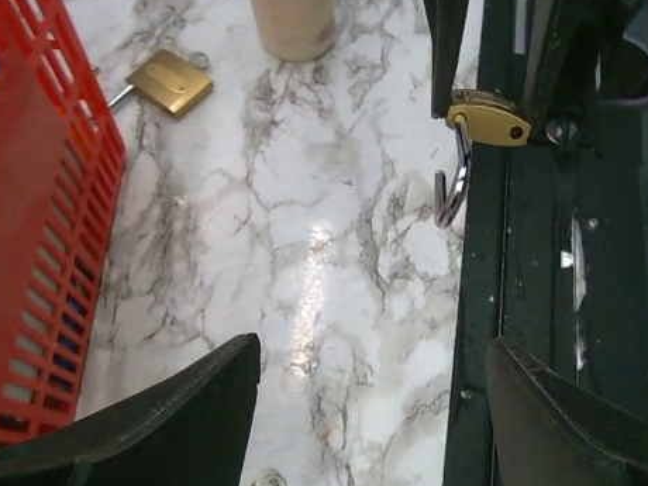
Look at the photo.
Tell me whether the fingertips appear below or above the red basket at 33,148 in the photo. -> Below.
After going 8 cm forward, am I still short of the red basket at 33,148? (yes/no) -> Yes.
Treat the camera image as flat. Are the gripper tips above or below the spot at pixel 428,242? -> Below.
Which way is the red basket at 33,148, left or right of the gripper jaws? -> Left.
